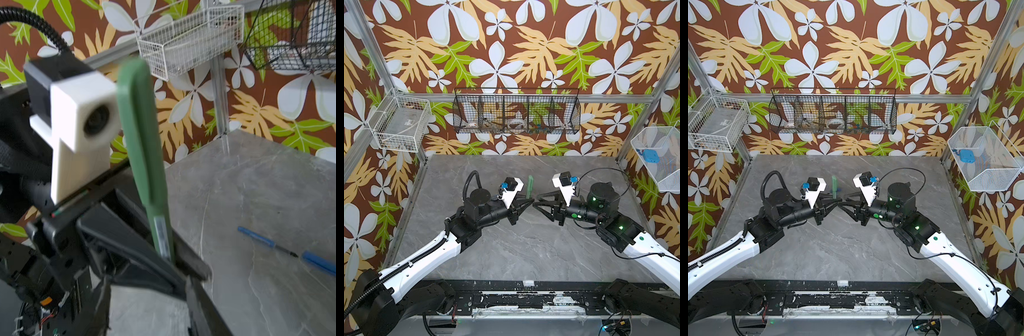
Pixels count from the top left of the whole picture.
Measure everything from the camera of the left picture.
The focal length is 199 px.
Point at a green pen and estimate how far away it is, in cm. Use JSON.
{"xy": [140, 138], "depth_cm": 7.5}
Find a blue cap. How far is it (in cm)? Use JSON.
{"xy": [323, 267], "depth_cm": 36.4}
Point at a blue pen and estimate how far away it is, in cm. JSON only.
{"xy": [261, 239], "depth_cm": 43.9}
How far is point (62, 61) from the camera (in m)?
0.108
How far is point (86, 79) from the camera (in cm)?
10.1
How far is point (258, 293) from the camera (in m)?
0.372
